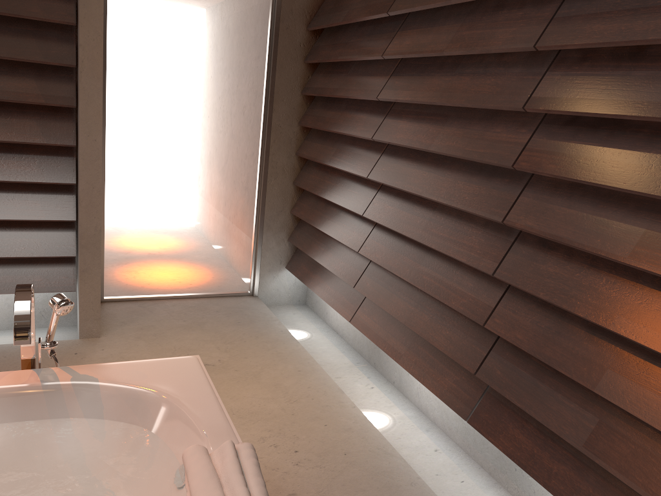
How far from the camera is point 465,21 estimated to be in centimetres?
222

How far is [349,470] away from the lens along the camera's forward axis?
6.87ft

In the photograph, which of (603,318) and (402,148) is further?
(402,148)

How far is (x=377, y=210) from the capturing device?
2764mm

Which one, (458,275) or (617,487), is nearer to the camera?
(617,487)

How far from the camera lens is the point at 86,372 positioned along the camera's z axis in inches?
61.7

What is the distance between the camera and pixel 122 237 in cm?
339

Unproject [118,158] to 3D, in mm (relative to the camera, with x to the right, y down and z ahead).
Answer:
(-1208, -509, 3262)

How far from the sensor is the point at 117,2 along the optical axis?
306 cm

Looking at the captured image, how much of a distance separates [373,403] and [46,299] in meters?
1.86

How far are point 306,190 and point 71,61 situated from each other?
1.55 meters

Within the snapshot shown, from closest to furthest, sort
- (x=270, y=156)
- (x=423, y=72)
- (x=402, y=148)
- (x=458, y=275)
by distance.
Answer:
(x=458, y=275) → (x=423, y=72) → (x=402, y=148) → (x=270, y=156)

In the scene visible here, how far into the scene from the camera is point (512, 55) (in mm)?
2043

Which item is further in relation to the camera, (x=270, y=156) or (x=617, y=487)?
(x=270, y=156)

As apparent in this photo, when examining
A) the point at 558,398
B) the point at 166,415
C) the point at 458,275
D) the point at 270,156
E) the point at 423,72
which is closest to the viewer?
the point at 166,415

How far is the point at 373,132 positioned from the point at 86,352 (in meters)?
1.75

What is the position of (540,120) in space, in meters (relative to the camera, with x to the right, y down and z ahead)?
(0.70, -0.42, 1.91)

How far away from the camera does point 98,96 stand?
2.65 meters

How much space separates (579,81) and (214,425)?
1422mm

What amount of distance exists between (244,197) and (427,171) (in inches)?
60.5

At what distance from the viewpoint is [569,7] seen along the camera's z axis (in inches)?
69.7

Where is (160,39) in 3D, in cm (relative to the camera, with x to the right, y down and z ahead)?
(-95, -116, 319)

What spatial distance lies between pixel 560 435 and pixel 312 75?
8.46 ft
